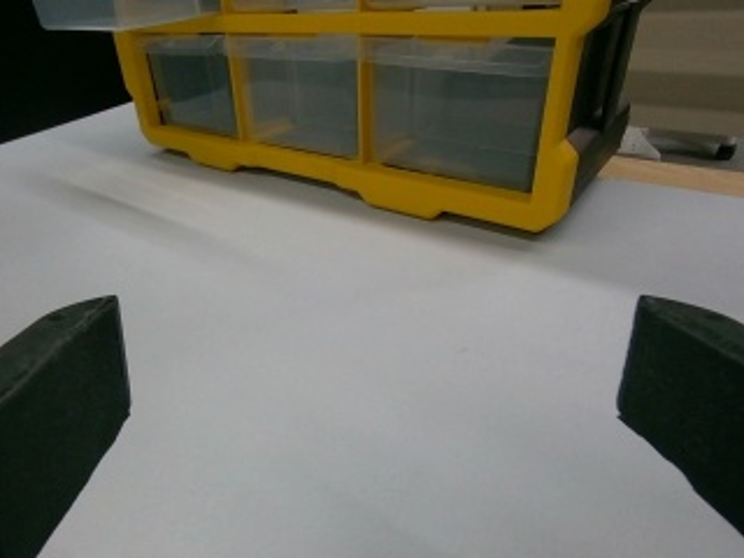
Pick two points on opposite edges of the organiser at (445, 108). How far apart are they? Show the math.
Real size ≈ 41.1 cm
Opposite edges: (138, 115), (626, 115)
Apparent size = 626 − 138 = 488 px
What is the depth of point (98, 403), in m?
0.079
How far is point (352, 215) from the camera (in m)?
0.347
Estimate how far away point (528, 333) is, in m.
0.232
